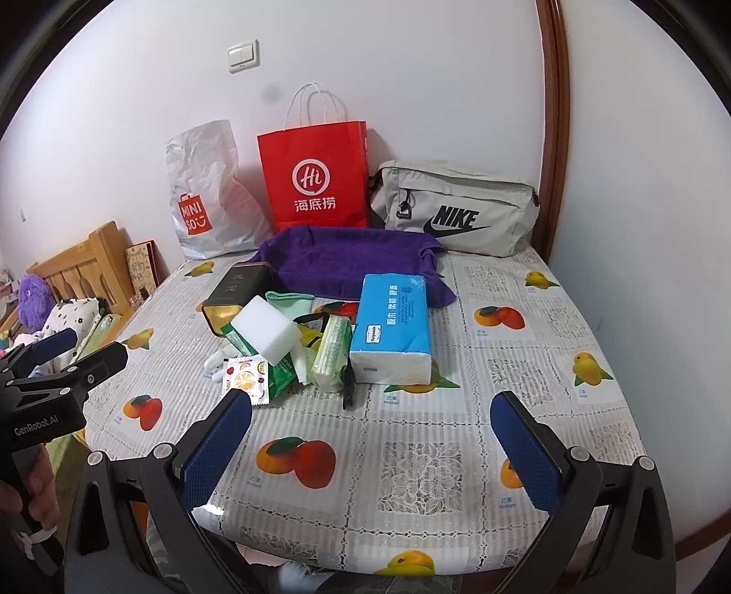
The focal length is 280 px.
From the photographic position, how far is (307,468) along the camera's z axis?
242mm

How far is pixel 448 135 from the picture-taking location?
590 mm

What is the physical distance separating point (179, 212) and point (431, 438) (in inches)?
27.19

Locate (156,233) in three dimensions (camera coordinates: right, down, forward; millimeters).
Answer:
(-760, -272, 756)

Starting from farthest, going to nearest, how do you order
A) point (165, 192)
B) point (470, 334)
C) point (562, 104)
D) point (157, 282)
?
1. point (157, 282)
2. point (165, 192)
3. point (562, 104)
4. point (470, 334)

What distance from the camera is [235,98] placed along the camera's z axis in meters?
0.52

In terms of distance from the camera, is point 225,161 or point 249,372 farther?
point 225,161

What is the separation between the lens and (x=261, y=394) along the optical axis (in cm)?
28.8

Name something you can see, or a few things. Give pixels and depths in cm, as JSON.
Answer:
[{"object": "fruit-print tablecloth", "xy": [411, 457], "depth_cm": 24.8}, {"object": "white sponge block", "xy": [265, 330], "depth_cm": 28.9}, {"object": "fruit-print sachet", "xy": [245, 373], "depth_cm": 30.2}, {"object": "dark tin box", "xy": [235, 290], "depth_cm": 38.4}, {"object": "green tissue packet", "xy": [331, 352], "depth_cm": 28.8}, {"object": "blue tissue pack", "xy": [393, 327], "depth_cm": 31.5}]

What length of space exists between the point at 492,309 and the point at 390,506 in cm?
32.8

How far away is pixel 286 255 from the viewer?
57.8cm

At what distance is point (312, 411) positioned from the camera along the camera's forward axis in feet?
0.97

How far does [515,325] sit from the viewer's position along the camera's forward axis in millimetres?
390

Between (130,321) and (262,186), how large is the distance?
1.600ft

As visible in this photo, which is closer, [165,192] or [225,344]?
[225,344]

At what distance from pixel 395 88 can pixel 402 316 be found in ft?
1.89

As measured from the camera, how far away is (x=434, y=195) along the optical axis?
533 millimetres

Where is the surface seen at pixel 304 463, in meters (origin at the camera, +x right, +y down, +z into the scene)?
(-0.066, 0.152, 0.245)
